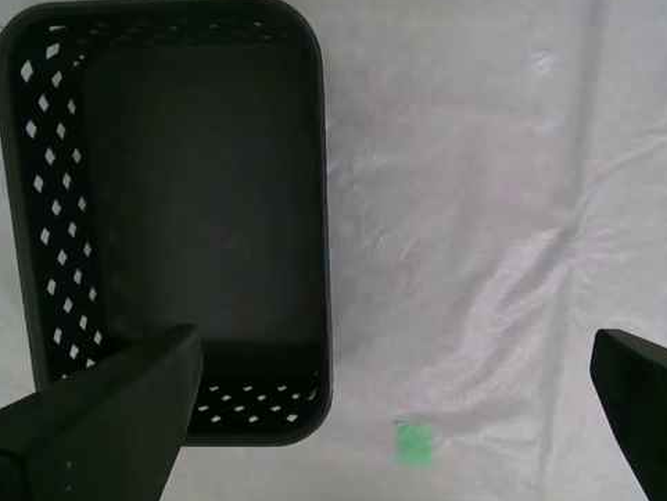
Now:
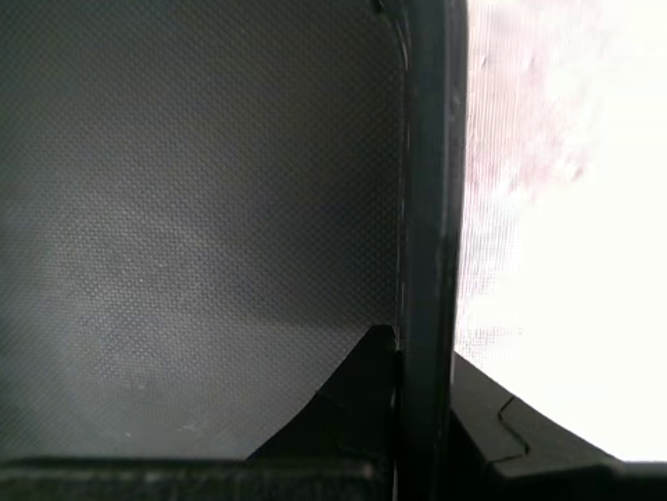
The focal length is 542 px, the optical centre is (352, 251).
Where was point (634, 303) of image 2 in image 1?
[466, 153]
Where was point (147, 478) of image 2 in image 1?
on the gripper
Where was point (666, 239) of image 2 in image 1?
[482, 114]
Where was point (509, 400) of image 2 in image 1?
on the gripper
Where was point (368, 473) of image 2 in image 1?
on the gripper
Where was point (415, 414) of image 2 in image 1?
on the gripper
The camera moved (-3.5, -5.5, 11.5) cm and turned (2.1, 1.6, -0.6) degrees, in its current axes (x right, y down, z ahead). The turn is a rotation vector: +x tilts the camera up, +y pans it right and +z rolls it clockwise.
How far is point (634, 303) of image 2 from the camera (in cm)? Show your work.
In image 1: (466, 153)
Lens distortion: small
Corrected for the turn = (466, 153) rotated by (-2.1, -1.6, 0.6) degrees = (451, 175)
Parallax in x = 451 - 634 = -183 px
Pixels from centre = 451 - 352 = 99 px
Depth = (focal length * move right - pixels from centre * move ahead) / parallax = (542 * (-3.5) - 99 * 11.5) / (-183) = (-1897 - 1138.5) / (-183) = -3035.5 / (-183) = 16.6 cm
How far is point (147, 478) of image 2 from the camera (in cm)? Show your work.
In image 1: it moves with the camera, so can't triangulate
Depth ~ 3.5 cm
